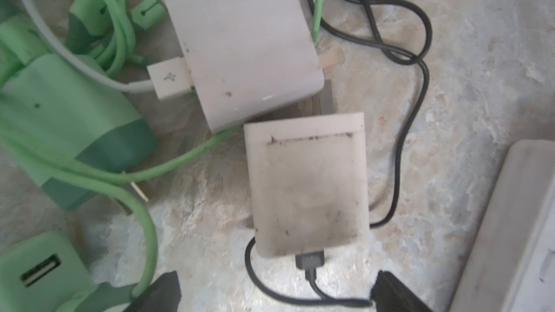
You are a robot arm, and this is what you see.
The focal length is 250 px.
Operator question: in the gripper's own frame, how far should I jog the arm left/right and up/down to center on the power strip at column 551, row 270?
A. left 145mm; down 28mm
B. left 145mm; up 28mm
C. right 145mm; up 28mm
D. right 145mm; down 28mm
D.

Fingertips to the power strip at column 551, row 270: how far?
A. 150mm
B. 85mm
A.

